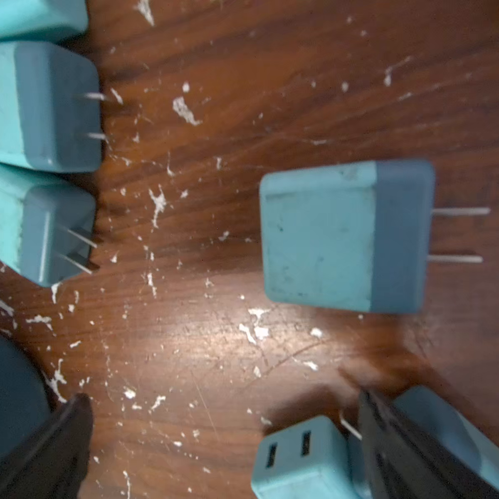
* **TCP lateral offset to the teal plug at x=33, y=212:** left 8 centimeters
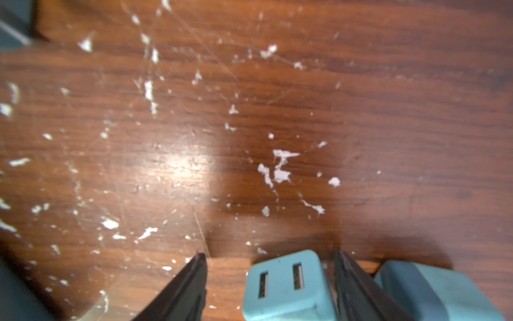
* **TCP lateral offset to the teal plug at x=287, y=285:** right 1 centimeter
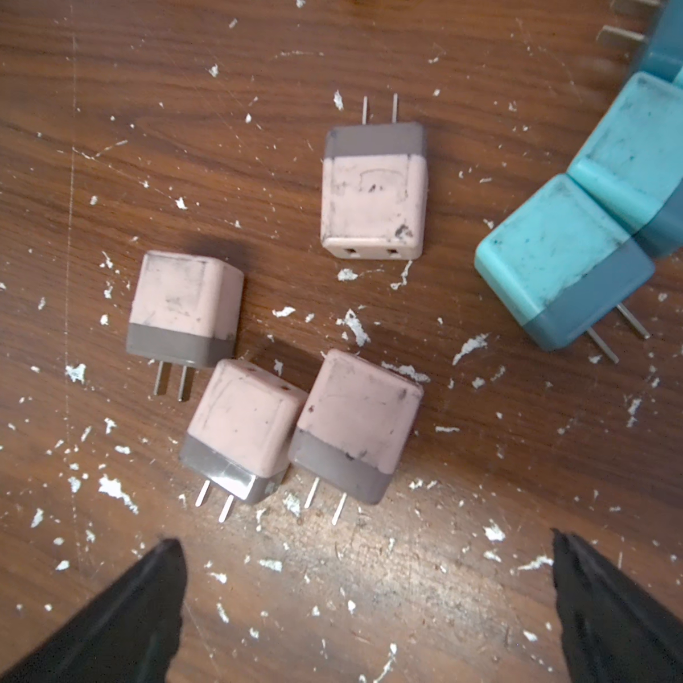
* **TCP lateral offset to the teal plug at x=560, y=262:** right 7 centimeters
